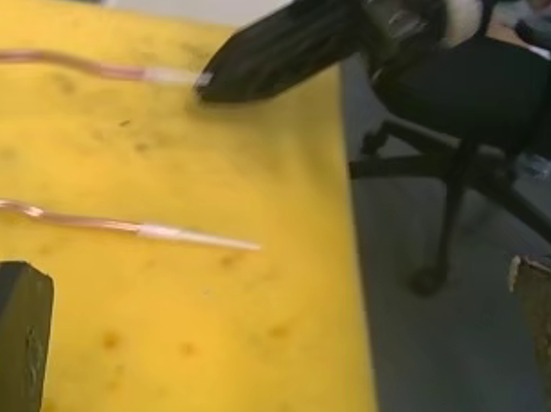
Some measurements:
Q: Does point 251,306 sit beyond the 54 centimetres mark from the camera? True or false?
A: False
Q: What's the 3D distance point 270,312 to point 114,367? Reply in plain English.
A: The distance separating point 270,312 and point 114,367 is roughly 5.9 centimetres.
Q: What distance separates point 202,299 from the camera? Reply in plain English.
A: From the lens, point 202,299 is about 23.8 centimetres away.
Q: Distance of point 69,107 from the lens? Reply in plain English.
A: From where the picture was taken, point 69,107 is about 31.5 centimetres away.
Q: how far away is point 69,107 from point 382,36
Reply in plain English.
A: The vector from point 382,36 to point 69,107 has a length of 14.1 centimetres.
